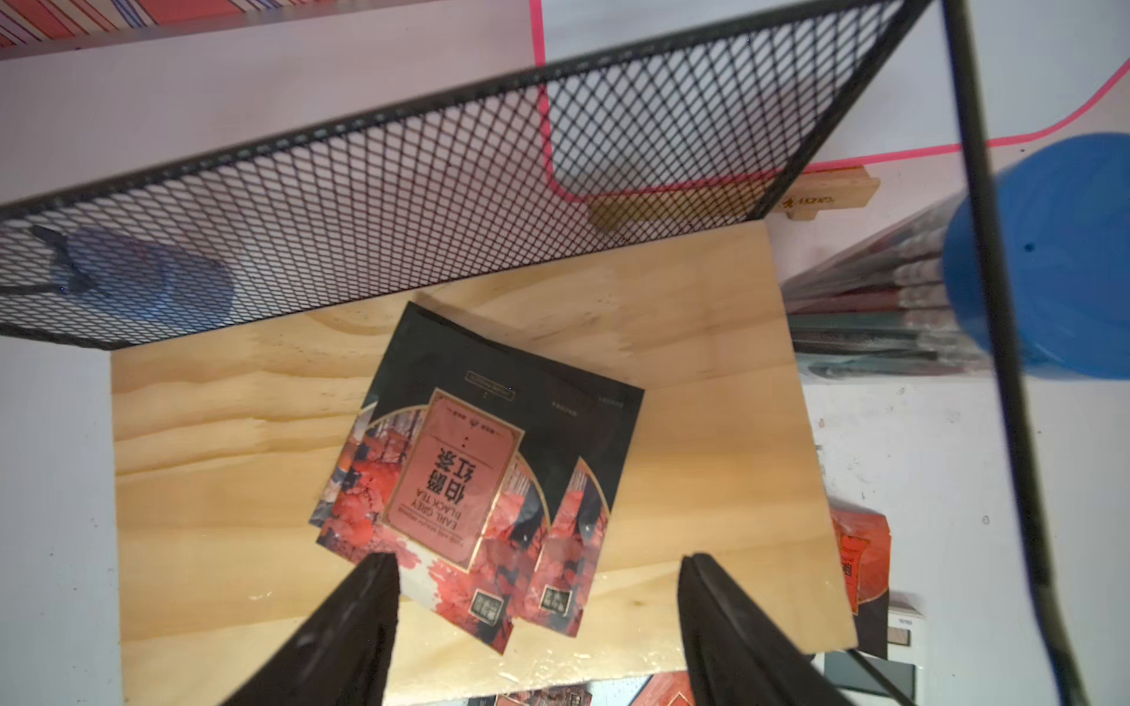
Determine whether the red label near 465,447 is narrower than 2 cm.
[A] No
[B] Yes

A

